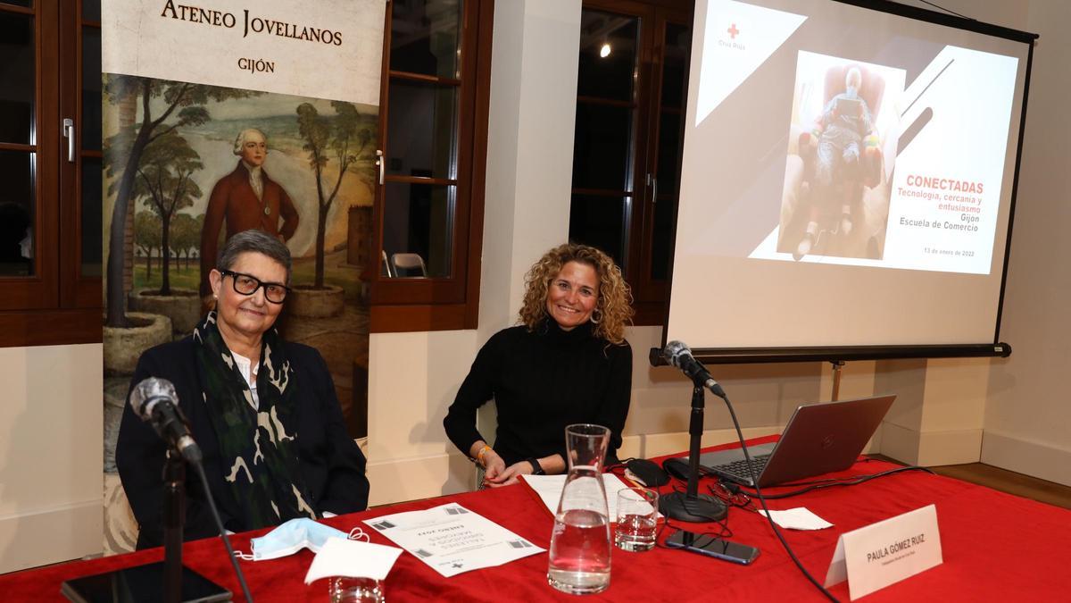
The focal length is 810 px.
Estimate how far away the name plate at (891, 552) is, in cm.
139.4
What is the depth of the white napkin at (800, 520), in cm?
166.3
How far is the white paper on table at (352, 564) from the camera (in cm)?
122.5
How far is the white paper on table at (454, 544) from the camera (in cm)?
145.4
